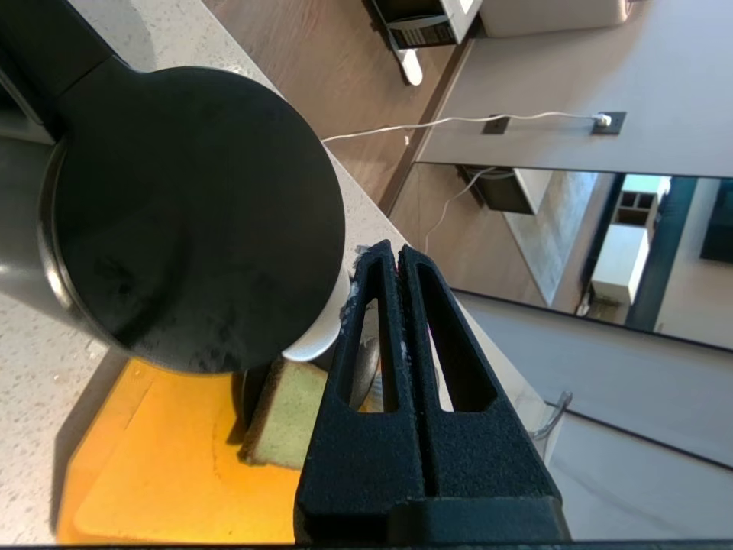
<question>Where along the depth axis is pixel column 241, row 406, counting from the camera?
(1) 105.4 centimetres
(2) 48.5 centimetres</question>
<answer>2</answer>
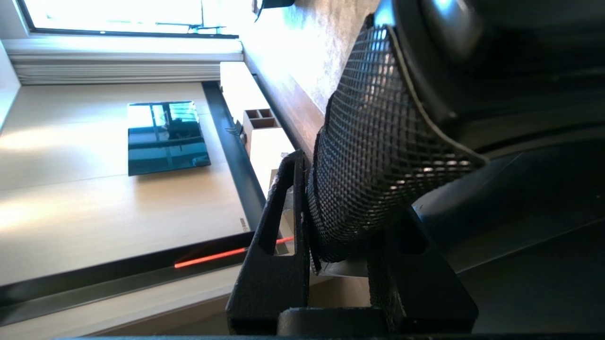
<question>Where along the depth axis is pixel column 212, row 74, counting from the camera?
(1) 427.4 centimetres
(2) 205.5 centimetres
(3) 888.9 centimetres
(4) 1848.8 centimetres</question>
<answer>1</answer>
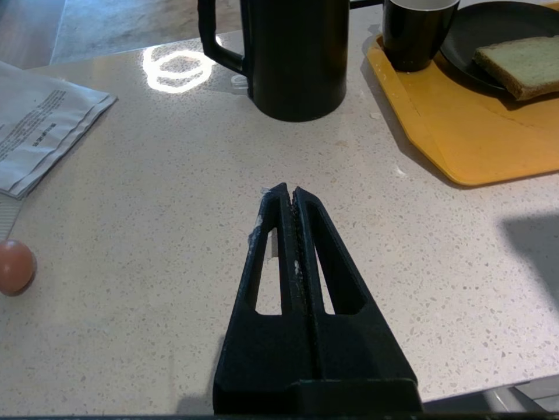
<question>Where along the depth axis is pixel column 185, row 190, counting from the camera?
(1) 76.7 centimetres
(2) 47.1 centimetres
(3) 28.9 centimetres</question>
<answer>2</answer>
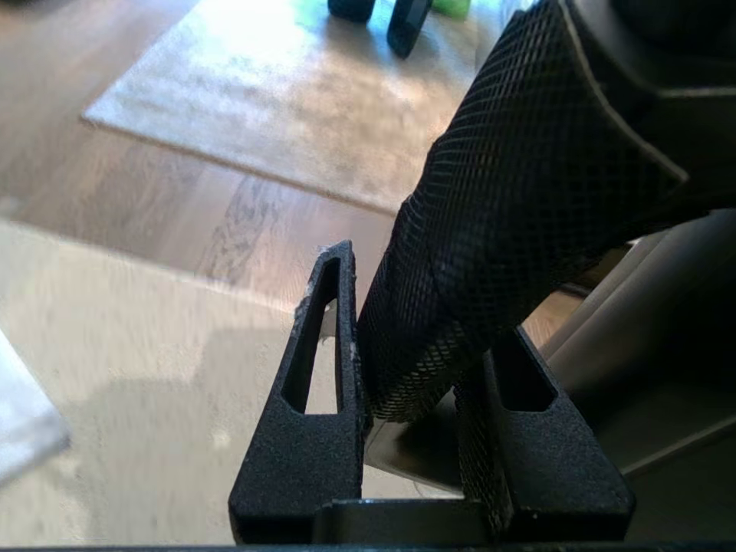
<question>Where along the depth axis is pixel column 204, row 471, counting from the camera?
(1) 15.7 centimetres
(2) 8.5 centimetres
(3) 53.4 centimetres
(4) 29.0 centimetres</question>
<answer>4</answer>
